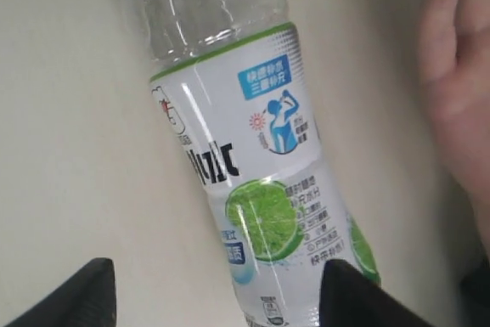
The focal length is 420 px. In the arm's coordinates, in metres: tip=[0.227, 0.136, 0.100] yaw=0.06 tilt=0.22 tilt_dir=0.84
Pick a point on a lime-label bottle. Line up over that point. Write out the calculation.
Lime-label bottle: pixel (261, 198)
Spot straight below the gripper: (184, 191)
Gap right in the image ≈ 0.026 m
Gap up in the image ≈ 0.012 m
Image right, in the arm's axes = (cos(yaw), sin(yaw)) = (cos(0.06), sin(0.06)) = (0.998, 0.060)
Image up, in the arm's axes = (-sin(yaw), cos(yaw)) = (-0.060, 0.998)
Move = gap right * image right + gap up * image up = 0.026 * (0.998, 0.060) + 0.012 * (-0.060, 0.998) = (0.025, 0.014) m
Target = tip + move = (0.227, 0.136) + (0.025, 0.014) = (0.252, 0.150) m
Distance to move = sqrt(0.025^2 + 0.014^2) = 0.029 m
Already lined up (within 0.02 m)? 0.029 >= 0.02, so no
